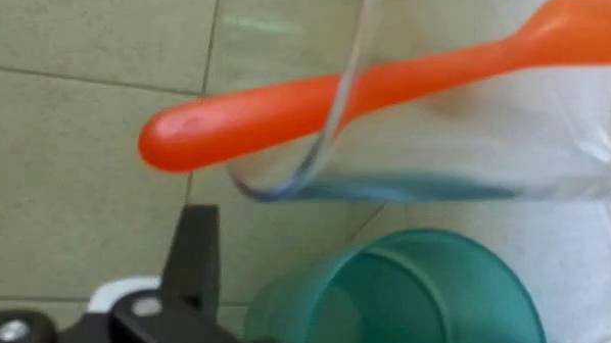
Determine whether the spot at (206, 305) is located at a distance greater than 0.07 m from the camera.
Yes
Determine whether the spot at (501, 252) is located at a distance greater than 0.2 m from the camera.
Yes
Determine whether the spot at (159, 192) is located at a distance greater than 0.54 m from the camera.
No
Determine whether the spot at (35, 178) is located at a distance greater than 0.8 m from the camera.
No
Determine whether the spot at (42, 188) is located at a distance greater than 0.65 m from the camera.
No
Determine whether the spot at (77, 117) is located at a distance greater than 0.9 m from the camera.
No
